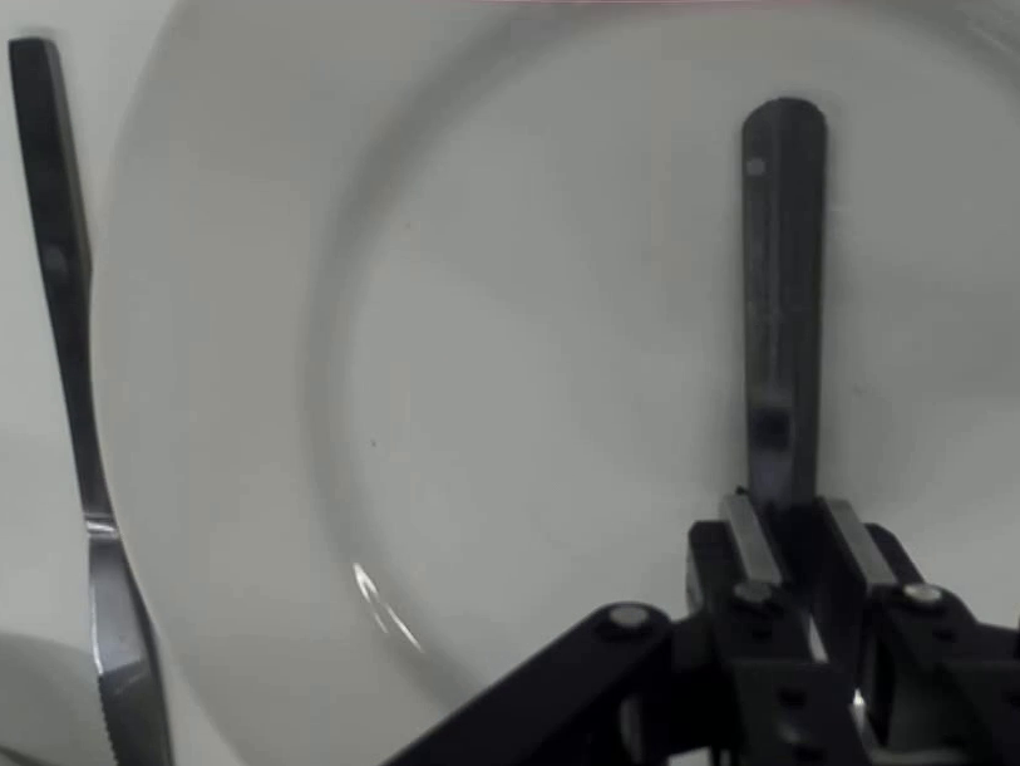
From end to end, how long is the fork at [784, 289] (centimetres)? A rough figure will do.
8 centimetres
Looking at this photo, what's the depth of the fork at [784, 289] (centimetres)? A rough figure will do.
16 centimetres
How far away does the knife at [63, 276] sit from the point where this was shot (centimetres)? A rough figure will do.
20 centimetres
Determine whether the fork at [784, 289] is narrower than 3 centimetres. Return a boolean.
true
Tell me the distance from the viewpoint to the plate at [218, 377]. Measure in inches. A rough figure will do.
8 inches
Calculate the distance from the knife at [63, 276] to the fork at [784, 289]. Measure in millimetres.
169 millimetres
